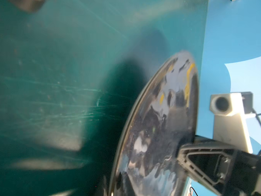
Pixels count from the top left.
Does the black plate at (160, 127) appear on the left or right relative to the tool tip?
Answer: right
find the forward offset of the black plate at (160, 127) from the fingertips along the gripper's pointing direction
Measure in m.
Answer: 0.047 m.
